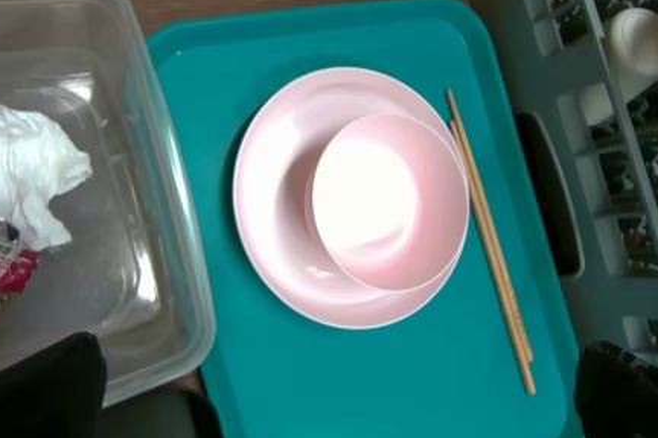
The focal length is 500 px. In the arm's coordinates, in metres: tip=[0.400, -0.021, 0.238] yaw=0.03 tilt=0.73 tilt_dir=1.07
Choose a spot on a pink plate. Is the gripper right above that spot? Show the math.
Pink plate: at (335, 95)
Going straight down, the gripper lands at: (211, 303)
Gap right in the picture ~ 0.098 m
Gap up in the picture ~ 0.140 m
Picture right, in the arm's axes = (cos(yaw), sin(yaw)) = (cos(0.03), sin(0.03)) = (1.000, 0.030)
Picture up, in the arm's axes = (-sin(yaw), cos(yaw)) = (-0.030, 1.000)
Move = gap right * picture right + gap up * picture up = 0.098 * (1.000, 0.030) + 0.140 * (-0.030, 1.000) = (0.094, 0.143) m
Goal = tip + move = (0.400, -0.021) + (0.094, 0.143) = (0.494, 0.122) m
Length of the move = sqrt(0.094**2 + 0.143**2) = 0.171 m
Lined up (within 0.02 m)? 0.171 >= 0.02, so no
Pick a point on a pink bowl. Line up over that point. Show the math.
Pink bowl: at (390, 193)
Going straight down, the gripper lands at: (211, 303)
Gap right in the picture ~ 0.147 m
Gap up in the picture ~ 0.071 m
Picture right, in the arm's axes = (cos(yaw), sin(yaw)) = (cos(0.03), sin(0.03)) = (1.000, 0.030)
Picture up, in the arm's axes = (-sin(yaw), cos(yaw)) = (-0.030, 1.000)
Move = gap right * picture right + gap up * picture up = 0.147 * (1.000, 0.030) + 0.071 * (-0.030, 1.000) = (0.145, 0.075) m
Goal = tip + move = (0.400, -0.021) + (0.145, 0.075) = (0.545, 0.054) m
Length of the move = sqrt(0.145**2 + 0.075**2) = 0.163 m
Lined up before moving (within 0.02 m)? 0.163 >= 0.02, so no
